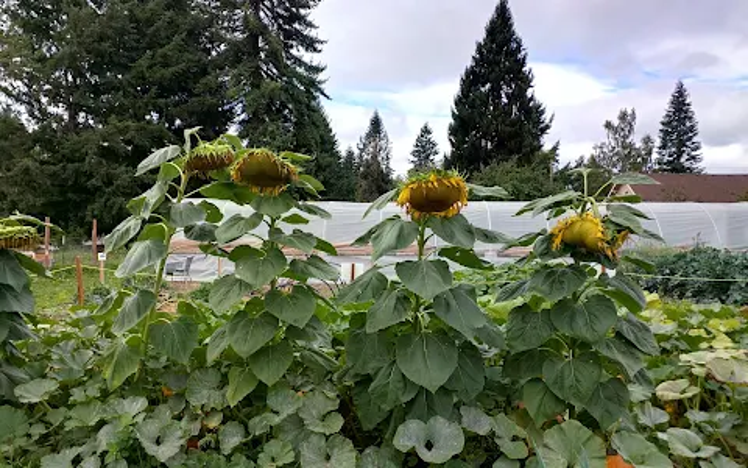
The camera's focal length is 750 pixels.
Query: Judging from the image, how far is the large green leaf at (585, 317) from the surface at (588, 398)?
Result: About 0.34 metres apart.
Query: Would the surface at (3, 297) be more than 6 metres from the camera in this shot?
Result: no
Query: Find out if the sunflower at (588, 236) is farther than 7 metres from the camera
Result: no
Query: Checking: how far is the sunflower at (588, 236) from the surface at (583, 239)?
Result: approx 0.03 metres
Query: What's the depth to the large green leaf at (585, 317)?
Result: Roughly 3.15 metres from the viewpoint.
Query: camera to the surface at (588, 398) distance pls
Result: Its depth is about 3.15 metres.
